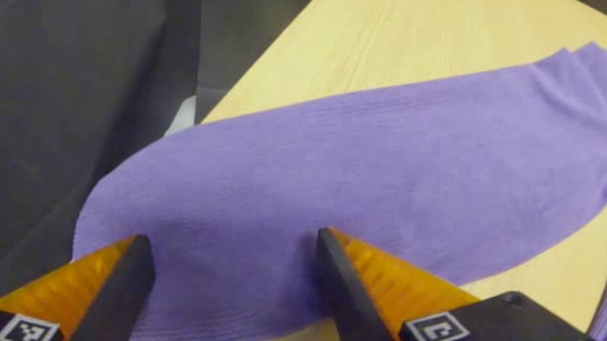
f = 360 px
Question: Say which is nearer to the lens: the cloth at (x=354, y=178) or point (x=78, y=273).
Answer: point (x=78, y=273)

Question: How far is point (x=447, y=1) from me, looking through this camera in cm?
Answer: approximately 31.7 centimeters

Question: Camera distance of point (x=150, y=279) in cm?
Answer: approximately 13.1 centimeters

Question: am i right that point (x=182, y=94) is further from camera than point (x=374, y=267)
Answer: yep

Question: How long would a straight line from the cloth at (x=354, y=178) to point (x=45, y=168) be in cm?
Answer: approximately 61.4 centimeters

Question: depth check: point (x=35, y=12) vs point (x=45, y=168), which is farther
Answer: point (x=45, y=168)

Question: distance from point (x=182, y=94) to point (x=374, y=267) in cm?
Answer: approximately 89.0 centimeters

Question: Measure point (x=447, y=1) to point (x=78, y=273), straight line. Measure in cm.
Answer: approximately 40.3 centimeters

